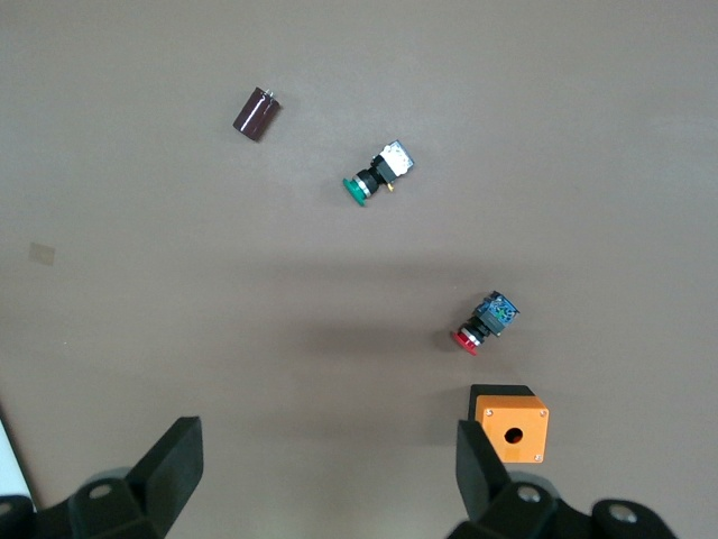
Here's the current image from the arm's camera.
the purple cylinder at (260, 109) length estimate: 54 millimetres.
